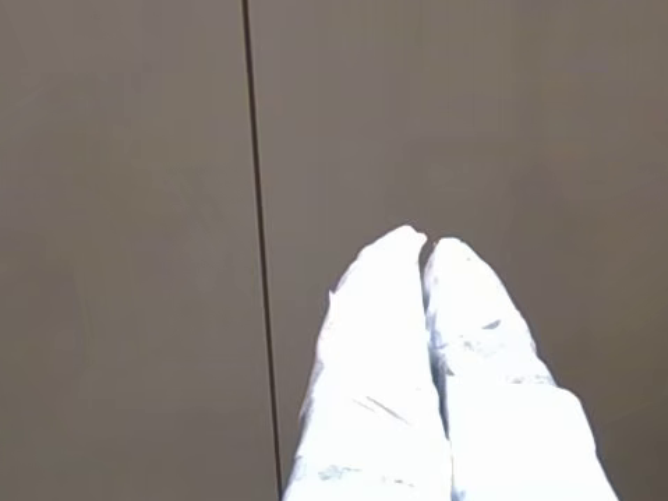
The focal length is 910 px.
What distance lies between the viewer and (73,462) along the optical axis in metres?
0.891

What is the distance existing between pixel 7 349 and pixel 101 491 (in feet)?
0.634

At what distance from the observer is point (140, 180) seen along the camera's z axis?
27.72 inches

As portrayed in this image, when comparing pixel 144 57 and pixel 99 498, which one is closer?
pixel 144 57

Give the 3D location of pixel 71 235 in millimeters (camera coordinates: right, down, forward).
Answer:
(-212, -11, 738)

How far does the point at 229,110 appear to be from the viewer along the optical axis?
66.6 centimetres

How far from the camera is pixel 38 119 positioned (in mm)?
682

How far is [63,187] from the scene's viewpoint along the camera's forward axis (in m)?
0.713

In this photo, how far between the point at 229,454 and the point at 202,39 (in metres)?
0.409

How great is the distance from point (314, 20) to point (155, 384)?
0.374 metres

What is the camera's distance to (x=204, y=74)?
2.137 feet

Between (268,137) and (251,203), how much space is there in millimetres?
58

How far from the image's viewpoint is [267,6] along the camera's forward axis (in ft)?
2.035

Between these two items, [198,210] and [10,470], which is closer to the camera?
[198,210]

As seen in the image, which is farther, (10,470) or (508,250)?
(10,470)

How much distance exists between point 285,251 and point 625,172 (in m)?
0.266

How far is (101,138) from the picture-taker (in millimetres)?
687

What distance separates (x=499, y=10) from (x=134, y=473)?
0.566 metres

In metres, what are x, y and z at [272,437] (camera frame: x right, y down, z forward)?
(-0.058, 0.177, 0.846)

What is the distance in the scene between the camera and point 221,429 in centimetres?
84.5

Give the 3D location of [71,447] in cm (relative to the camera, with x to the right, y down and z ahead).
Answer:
(-25.7, 19.4, 87.8)
